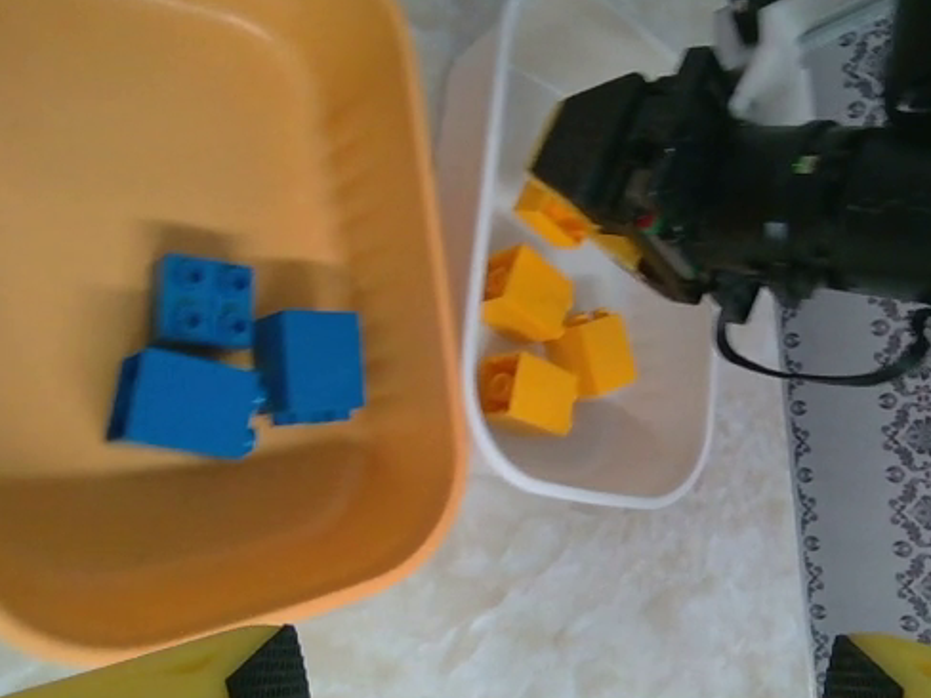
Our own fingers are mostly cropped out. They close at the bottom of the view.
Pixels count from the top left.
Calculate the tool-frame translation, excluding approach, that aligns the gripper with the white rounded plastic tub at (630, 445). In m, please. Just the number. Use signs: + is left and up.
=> (-0.037, -0.141)
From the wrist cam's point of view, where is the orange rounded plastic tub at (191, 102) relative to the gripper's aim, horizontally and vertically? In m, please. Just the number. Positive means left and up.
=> (0.146, 0.047)
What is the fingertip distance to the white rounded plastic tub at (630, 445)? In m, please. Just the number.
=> 0.335
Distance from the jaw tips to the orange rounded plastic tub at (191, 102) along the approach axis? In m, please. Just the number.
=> 0.241
